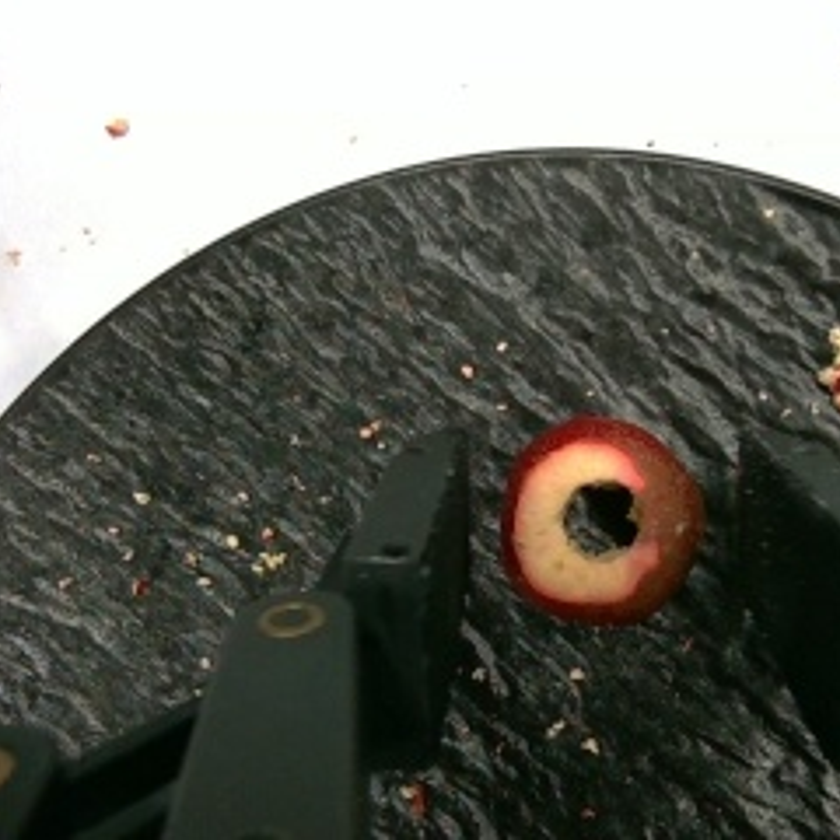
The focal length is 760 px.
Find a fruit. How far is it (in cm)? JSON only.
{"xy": [603, 505], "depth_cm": 10.5}
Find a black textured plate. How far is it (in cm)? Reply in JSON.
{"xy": [635, 285], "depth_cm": 12.0}
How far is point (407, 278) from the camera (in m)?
0.121
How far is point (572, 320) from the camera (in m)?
0.121
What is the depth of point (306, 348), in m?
0.121
